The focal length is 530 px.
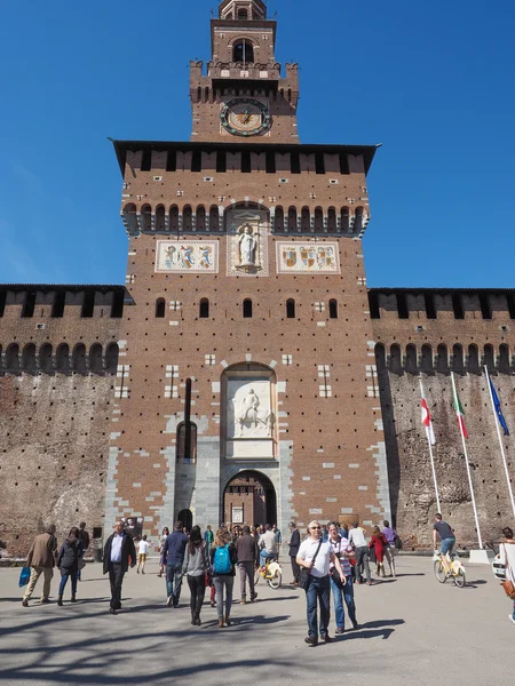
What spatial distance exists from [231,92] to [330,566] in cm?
2880

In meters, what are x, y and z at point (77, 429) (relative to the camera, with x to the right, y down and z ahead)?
(-7.63, 3.66, 22.31)

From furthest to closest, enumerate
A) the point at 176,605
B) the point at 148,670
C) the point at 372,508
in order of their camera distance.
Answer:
1. the point at 372,508
2. the point at 176,605
3. the point at 148,670

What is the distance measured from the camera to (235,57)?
32531mm

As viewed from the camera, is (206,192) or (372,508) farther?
(206,192)

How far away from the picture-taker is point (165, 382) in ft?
71.7

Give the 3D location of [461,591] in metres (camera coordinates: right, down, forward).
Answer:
(4.18, 5.09, 10.78)

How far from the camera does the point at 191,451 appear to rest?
21500 mm

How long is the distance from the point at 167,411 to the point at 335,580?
15.2 metres

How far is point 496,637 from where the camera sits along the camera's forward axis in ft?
22.0

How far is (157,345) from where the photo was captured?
883 inches

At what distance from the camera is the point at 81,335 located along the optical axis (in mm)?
23219

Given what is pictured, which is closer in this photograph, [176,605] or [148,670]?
[148,670]

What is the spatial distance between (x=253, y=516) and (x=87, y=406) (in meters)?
22.6

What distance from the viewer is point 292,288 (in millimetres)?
23734

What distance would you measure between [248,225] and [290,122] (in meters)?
8.24

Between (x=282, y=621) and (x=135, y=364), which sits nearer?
(x=282, y=621)

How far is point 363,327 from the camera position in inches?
918

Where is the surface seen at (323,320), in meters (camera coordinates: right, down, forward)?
(2.91, -0.99, 23.34)

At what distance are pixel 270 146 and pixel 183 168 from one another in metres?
4.41

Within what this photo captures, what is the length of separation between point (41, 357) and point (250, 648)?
1946cm

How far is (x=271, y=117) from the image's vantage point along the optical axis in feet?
96.2

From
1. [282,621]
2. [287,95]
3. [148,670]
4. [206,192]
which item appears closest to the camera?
[148,670]
